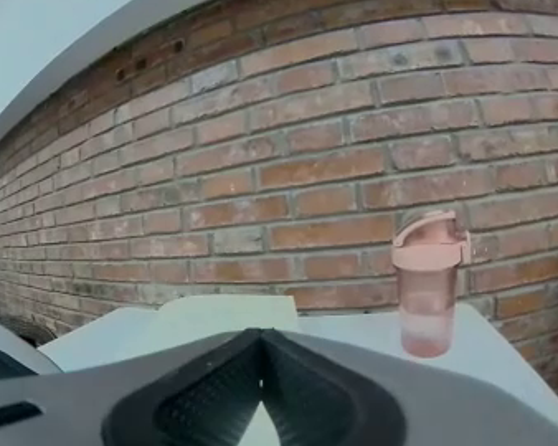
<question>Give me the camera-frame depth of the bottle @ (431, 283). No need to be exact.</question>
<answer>about 277 mm</answer>
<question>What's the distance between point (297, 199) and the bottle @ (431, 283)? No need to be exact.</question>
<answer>about 257 mm</answer>
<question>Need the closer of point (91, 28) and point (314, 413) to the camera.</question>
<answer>point (314, 413)</answer>
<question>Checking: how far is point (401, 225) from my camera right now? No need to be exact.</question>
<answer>about 410 mm</answer>
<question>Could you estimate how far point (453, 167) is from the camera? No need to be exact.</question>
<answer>about 376 mm</answer>
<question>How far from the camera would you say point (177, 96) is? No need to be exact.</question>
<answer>about 489 mm</answer>
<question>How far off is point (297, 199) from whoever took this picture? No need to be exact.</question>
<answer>about 449 mm</answer>
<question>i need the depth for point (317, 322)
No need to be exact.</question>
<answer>about 441 mm</answer>
